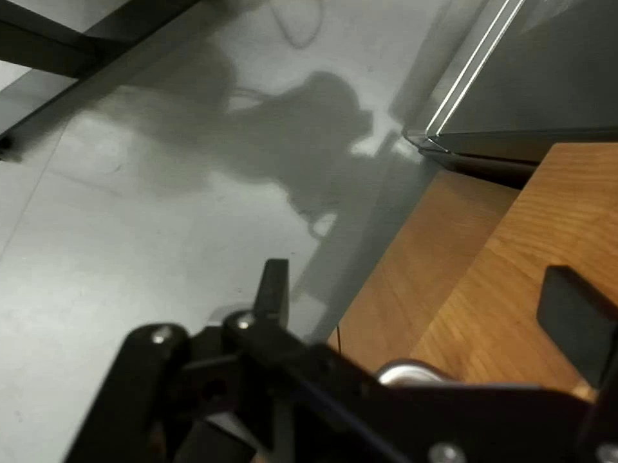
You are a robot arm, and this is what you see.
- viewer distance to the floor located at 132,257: 1043 mm
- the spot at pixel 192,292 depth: 1054 mm
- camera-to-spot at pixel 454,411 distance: 88 mm
